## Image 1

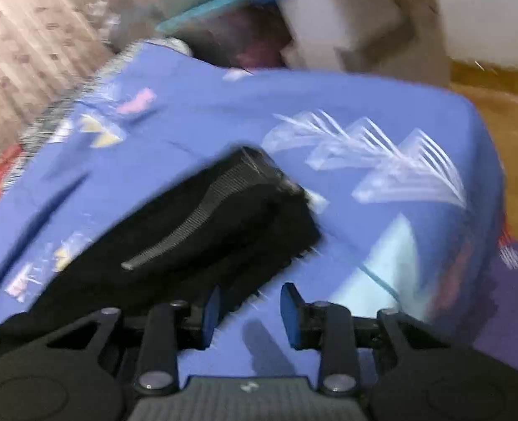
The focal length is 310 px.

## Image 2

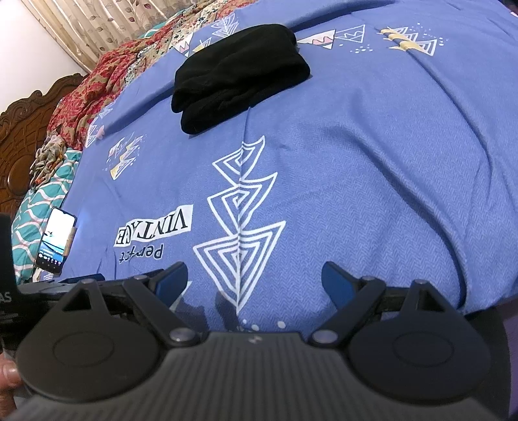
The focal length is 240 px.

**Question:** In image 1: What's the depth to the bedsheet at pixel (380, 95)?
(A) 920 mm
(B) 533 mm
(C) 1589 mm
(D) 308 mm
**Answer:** (D) 308 mm

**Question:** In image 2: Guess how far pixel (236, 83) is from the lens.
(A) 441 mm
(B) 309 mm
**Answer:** (B) 309 mm

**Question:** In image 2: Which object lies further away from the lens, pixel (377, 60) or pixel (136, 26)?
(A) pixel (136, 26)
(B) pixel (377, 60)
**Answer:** (A) pixel (136, 26)

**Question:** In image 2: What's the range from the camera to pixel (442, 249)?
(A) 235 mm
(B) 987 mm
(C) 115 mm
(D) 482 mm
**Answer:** (C) 115 mm

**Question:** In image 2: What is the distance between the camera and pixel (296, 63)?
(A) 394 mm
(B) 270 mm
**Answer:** (B) 270 mm

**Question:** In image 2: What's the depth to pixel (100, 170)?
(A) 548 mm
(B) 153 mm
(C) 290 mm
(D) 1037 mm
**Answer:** (A) 548 mm

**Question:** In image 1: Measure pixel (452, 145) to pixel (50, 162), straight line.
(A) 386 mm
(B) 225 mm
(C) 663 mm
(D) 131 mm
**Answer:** (C) 663 mm

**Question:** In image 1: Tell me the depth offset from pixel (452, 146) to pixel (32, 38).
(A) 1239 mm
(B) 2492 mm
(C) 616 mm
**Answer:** (C) 616 mm

